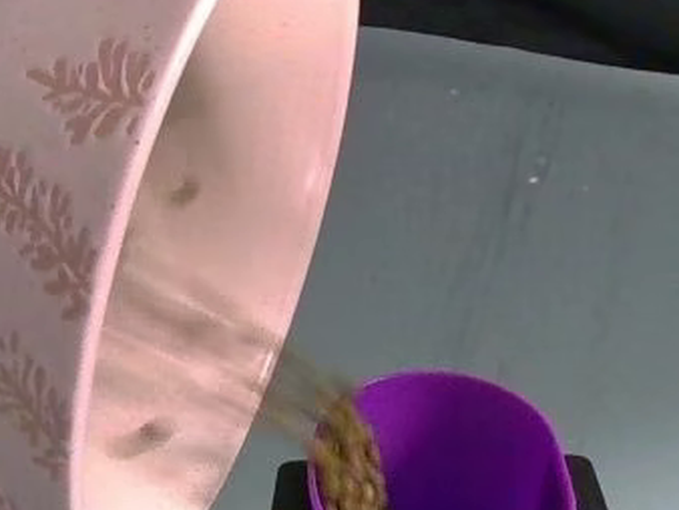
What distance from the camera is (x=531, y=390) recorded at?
79.0 cm

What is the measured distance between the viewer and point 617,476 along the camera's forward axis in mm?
758

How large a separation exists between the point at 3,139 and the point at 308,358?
28.46 inches

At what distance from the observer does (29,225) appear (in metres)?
0.095

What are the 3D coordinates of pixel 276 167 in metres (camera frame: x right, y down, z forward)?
(-0.017, -0.024, 0.215)

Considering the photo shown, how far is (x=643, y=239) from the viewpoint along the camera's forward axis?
84.7cm

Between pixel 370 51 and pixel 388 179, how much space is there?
17.7cm

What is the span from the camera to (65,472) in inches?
3.94

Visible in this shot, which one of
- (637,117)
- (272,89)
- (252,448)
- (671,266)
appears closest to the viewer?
(272,89)

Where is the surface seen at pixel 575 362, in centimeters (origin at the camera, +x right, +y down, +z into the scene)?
(24.0, 10.9, 80.0)

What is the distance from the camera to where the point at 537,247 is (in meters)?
0.847

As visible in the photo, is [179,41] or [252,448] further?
[252,448]

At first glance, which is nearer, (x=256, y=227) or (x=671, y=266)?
(x=256, y=227)

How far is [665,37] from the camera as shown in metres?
0.835

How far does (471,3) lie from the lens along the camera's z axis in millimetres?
835

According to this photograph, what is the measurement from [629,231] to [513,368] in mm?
206

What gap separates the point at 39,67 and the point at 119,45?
0.036 ft

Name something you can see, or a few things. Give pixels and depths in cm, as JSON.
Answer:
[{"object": "cup", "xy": [444, 488], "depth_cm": 17.0}, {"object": "leaf-patterned bowl", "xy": [1, 201], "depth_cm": 9.6}]
